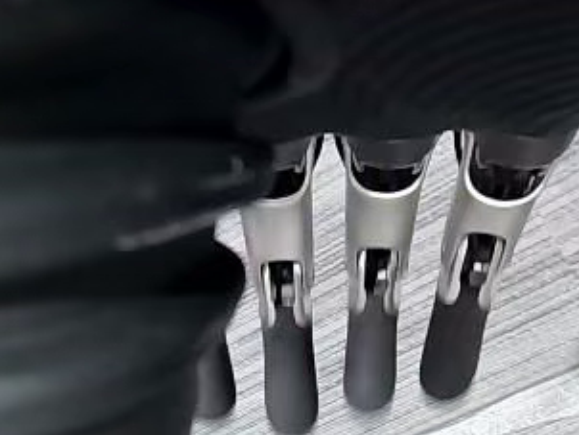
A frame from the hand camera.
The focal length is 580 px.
Would the point at (487, 428) be farther from the viewpoint than the point at (292, 424)? Write 1 for yes and 0 for no. 1
For the log: distance between the point at (290, 48) and the point at (292, 424) in centimeters? 10.3
How far does the camera sit from the point at (576, 144) in centimeters? 57.3
How far away does the point at (204, 169) sit from the point where this was shot in centimeters? 5.7
So how far away from us is the point at (117, 368) in this picture in centimeters? 5.4
From the viewpoint of this shot, is the point at (290, 48) under 2.8 cm away? Write 1 for yes and 0 for no. 0
